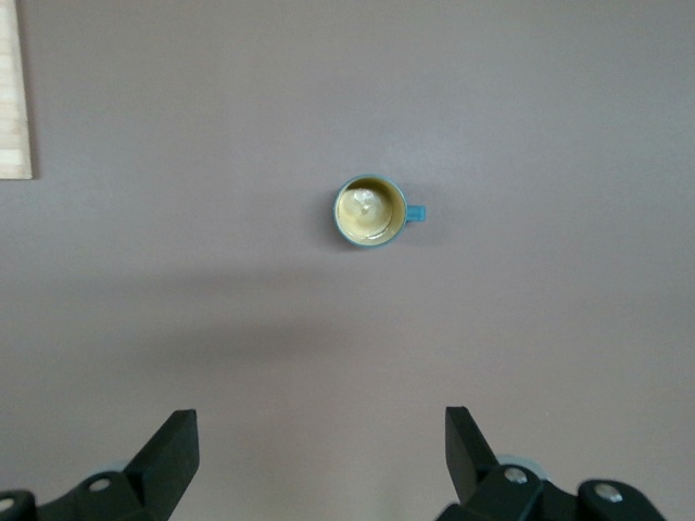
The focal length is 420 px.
The spot at column 269, row 325 and the spot at column 176, row 499 differ in depth, and the closer of them is the spot at column 176, row 499.
The spot at column 357, row 504 is at a depth of sixty-two centimetres.
From the spot at column 179, row 67 to the spot at column 176, row 499 it is fifty-four centimetres.
Taking depth into account, the spot at column 269, row 325 and the spot at column 357, row 504 are thirty centimetres apart.
The vector from the spot at column 628, row 351 to the spot at column 48, row 189 has a length of eighty-three centimetres.
From where the picture was taken, the spot at column 48, row 189 is about fifty-five centimetres away.
From where the picture was taken, the spot at column 628, row 351 is about fifty-nine centimetres away.
The spot at column 179, row 67 appears at a camera distance of fifty-three centimetres.
